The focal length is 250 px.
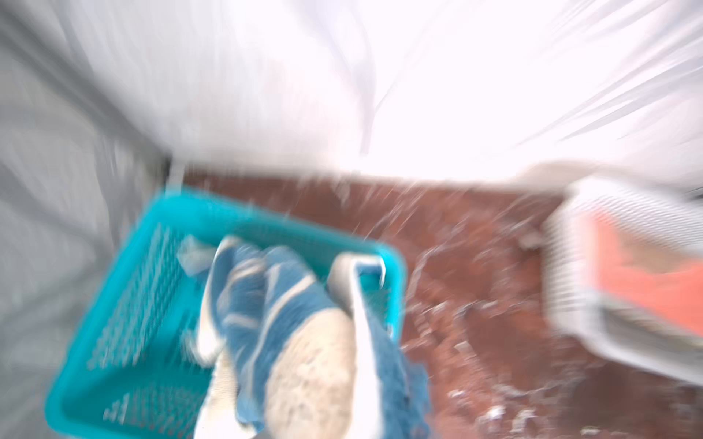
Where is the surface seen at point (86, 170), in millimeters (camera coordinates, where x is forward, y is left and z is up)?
(358, 384, 65)

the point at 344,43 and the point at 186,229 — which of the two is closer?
the point at 344,43

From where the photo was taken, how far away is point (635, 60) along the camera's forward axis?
30.8 centimetres

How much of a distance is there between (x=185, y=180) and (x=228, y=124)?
15.1cm

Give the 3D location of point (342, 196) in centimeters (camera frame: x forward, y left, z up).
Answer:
(48.7, 1.4, 4.1)

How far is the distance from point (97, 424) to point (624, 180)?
982 millimetres

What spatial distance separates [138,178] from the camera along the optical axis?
45.3cm

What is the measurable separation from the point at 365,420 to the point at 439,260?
1.415 ft

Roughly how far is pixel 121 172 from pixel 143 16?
0.864 ft

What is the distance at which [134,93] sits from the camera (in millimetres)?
349

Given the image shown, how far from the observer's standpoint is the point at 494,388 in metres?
0.402

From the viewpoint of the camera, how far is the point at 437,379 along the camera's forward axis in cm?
39.9

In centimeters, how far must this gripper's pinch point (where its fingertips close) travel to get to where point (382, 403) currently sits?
4.4

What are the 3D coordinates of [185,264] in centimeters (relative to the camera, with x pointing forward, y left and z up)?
(40.1, 26.8, -7.0)

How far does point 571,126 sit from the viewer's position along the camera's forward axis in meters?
0.410

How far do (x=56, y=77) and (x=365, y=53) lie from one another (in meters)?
0.378

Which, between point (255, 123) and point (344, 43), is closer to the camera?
point (344, 43)

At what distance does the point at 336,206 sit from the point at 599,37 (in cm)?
40.7

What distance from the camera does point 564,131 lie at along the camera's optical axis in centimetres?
42.2

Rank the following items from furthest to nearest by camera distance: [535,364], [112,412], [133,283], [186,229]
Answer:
1. [535,364]
2. [186,229]
3. [133,283]
4. [112,412]

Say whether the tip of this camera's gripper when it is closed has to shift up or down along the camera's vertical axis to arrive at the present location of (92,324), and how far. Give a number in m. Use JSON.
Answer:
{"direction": "down", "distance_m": 0.062}

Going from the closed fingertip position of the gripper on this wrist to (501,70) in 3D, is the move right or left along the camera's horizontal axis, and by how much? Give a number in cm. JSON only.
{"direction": "right", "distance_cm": 19.7}

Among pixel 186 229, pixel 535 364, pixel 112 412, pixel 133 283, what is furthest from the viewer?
pixel 535 364

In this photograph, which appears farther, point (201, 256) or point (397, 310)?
point (201, 256)

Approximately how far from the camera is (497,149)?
46.6 cm

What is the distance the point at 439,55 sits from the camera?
0.990 ft

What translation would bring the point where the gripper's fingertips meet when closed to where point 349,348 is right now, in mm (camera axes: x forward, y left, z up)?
(46, 0, -18)
